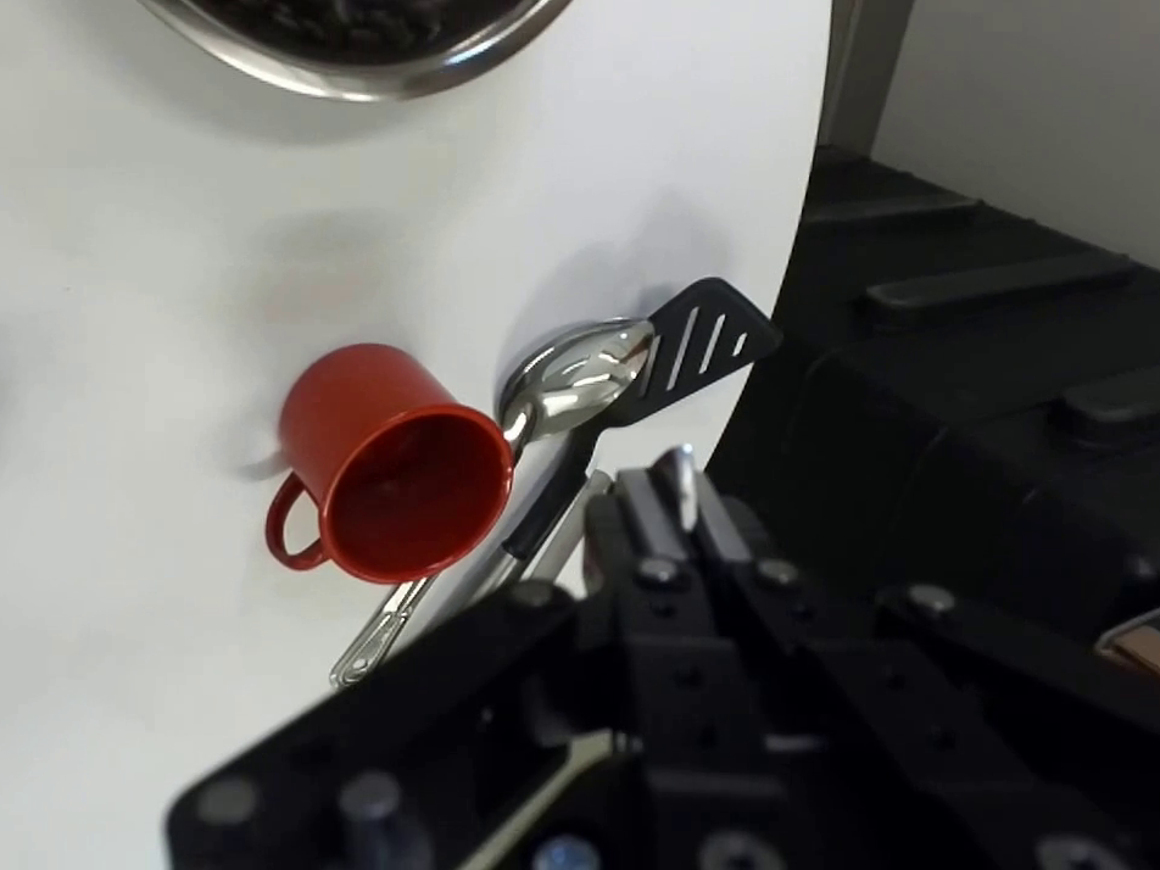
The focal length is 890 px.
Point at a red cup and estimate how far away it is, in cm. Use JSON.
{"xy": [413, 491], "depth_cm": 41.3}
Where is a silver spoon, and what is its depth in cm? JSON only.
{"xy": [680, 477], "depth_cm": 16.4}
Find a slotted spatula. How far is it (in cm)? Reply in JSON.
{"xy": [702, 345], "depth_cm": 45.5}
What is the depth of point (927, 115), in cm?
122.6
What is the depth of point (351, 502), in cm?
41.0
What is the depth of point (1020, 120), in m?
1.11
